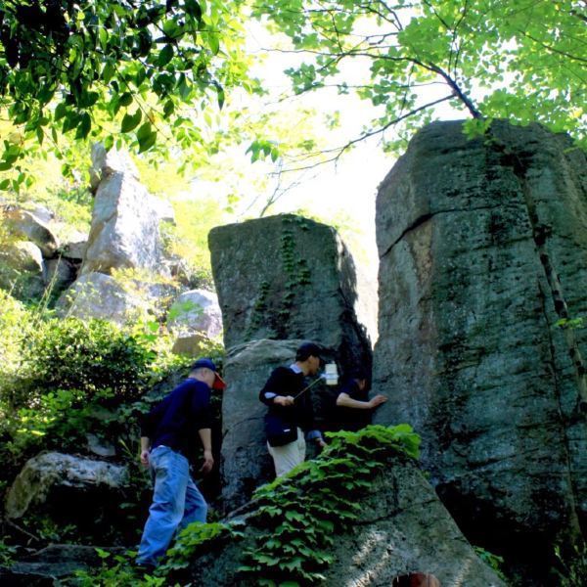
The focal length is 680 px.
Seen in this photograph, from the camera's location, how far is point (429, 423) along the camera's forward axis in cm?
827

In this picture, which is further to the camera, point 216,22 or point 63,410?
point 63,410

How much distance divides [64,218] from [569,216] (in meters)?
16.7

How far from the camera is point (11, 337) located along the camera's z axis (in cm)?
1069

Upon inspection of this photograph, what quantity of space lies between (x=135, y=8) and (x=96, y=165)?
16.4m

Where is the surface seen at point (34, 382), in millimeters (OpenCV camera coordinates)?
(-3985, 1363, 10438)

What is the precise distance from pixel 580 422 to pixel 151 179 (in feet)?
62.1

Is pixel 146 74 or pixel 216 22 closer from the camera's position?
pixel 146 74

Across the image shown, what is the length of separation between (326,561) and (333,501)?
22.2 inches

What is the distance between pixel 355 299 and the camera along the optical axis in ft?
38.0

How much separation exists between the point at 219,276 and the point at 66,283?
29.3 ft

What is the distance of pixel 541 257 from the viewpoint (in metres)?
7.50

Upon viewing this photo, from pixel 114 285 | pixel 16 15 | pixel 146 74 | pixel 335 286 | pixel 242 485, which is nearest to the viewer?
pixel 16 15

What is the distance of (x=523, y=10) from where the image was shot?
26.2ft

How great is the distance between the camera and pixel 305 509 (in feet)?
18.8

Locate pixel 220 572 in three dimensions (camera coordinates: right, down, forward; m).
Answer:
(-0.58, 2.22, 5.38)

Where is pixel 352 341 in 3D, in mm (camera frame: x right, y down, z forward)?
(935, 765, 10711)

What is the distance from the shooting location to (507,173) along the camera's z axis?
9.30 m

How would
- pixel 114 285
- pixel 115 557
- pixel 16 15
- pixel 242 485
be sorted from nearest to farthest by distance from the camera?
pixel 16 15
pixel 115 557
pixel 242 485
pixel 114 285

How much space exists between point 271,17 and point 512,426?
6.08 meters

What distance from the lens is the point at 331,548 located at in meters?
5.57

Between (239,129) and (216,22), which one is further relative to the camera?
(239,129)

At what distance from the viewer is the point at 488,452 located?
7.77m
